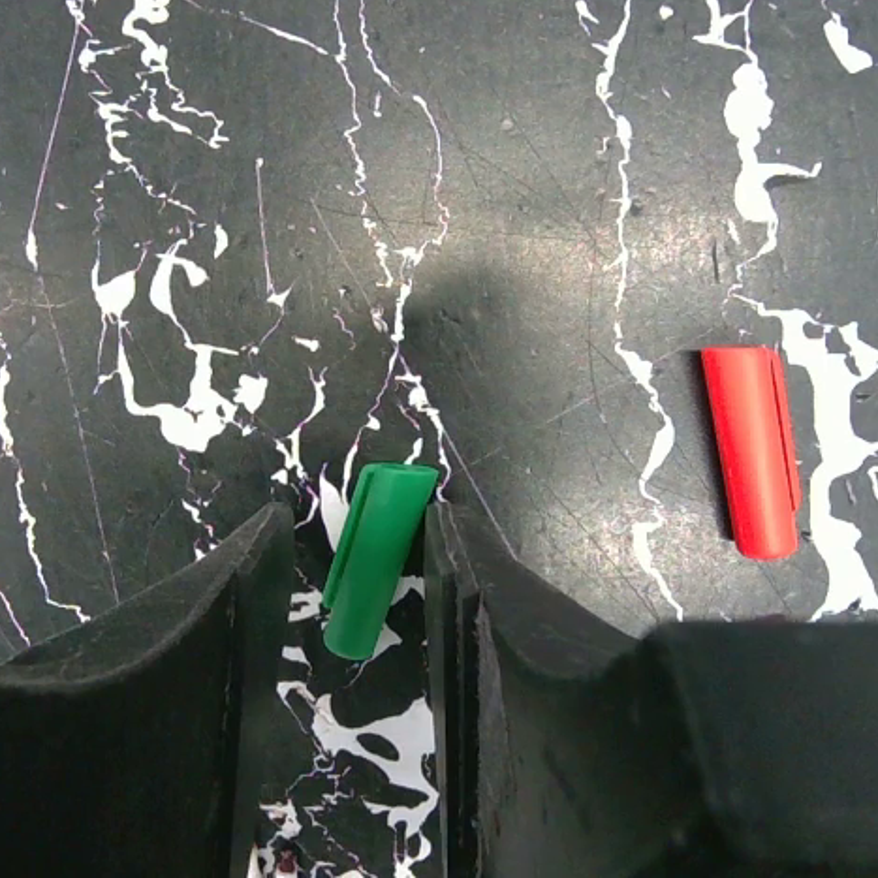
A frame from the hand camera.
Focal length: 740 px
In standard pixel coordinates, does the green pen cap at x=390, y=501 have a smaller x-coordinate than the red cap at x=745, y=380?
yes
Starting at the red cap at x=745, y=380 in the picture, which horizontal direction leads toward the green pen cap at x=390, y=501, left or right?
left
